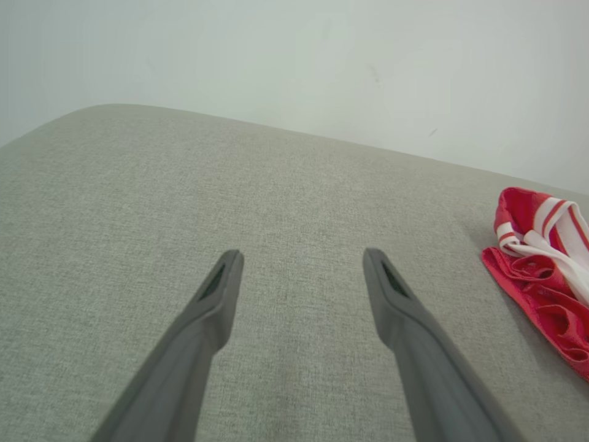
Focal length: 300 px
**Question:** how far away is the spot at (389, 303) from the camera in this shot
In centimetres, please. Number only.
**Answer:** 7.7

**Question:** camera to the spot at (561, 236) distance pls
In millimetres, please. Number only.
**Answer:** 227

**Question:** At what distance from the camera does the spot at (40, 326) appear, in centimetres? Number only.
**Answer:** 15.9

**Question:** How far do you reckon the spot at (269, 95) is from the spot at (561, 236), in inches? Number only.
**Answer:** 20.3

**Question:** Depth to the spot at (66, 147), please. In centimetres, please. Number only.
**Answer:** 30.5

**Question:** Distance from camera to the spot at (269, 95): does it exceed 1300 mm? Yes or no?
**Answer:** no

